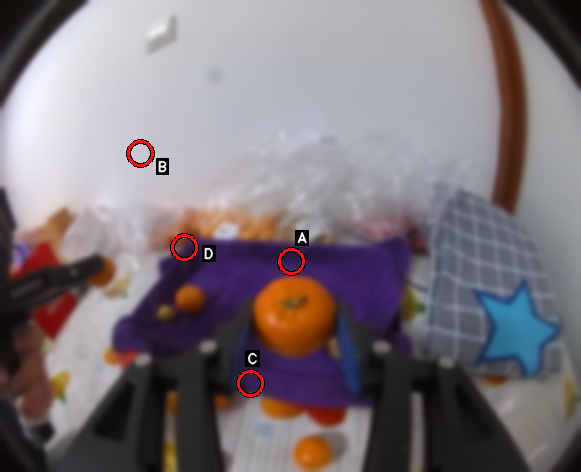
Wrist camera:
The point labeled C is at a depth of 179 millimetres.
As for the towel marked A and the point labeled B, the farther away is the point labeled B.
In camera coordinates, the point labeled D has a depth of 358 millimetres.
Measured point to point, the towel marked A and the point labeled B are 506 millimetres apart.
